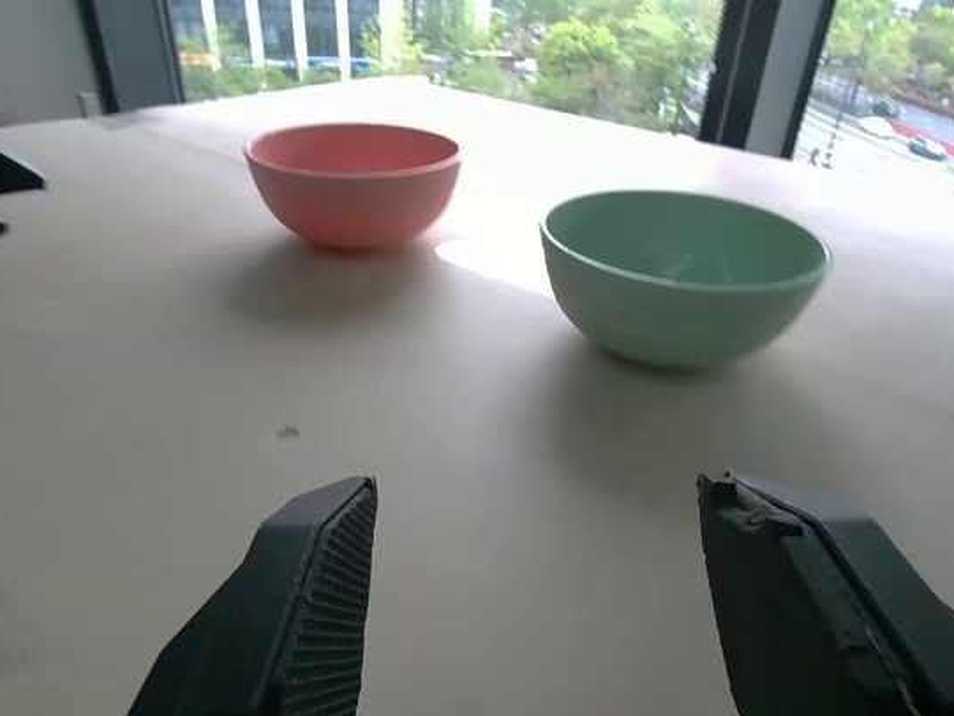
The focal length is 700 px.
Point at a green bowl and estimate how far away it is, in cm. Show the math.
Pixel: (642, 283)
Edge pixels: (549, 271), (815, 288)
Size in pixels = sqrt((815 - 549)^2 + (288 - 271)^2) = 267 px
True size: about 11.3 cm
Distance = focal length * true size / size in pixels = 700 * 11.3 / 267 = 29.6 cm
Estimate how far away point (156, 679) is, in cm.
6.2
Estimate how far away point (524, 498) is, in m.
0.266
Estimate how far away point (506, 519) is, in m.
0.256
